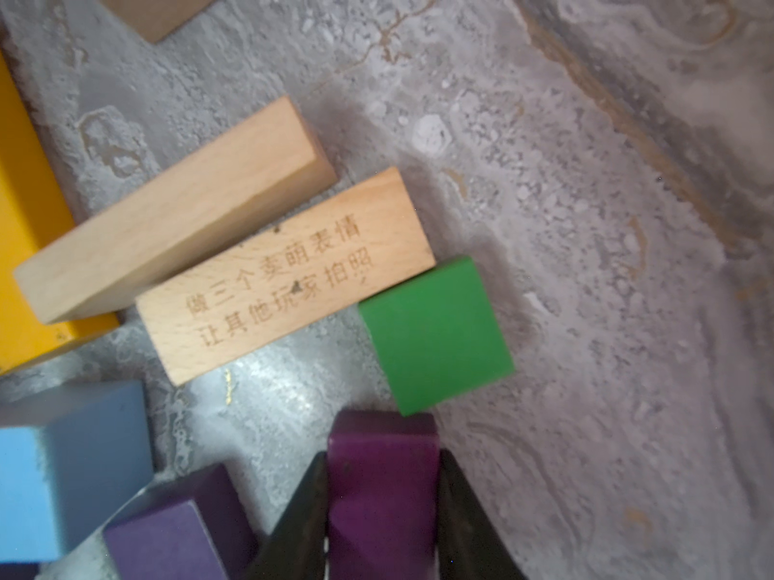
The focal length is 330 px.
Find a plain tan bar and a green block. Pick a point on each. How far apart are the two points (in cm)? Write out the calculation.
Plain tan bar: at (174, 210), depth ≈ 7.2 cm
Green block: at (436, 333), depth ≈ 8.0 cm
Gap in the image plane ≈ 6.5 cm
Depth gap = 8.0 - 7.2 = 0.8 cm
Straight-line distance = sqrt(gap in the image plane^2 + depth gap^2) = sqrt(6.5^2 + 0.8^2) = 6.5 cm
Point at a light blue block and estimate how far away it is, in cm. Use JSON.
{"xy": [39, 468], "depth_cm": 7.3}
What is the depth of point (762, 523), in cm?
9.3
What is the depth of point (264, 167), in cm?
7.0
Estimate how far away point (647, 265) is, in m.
0.090
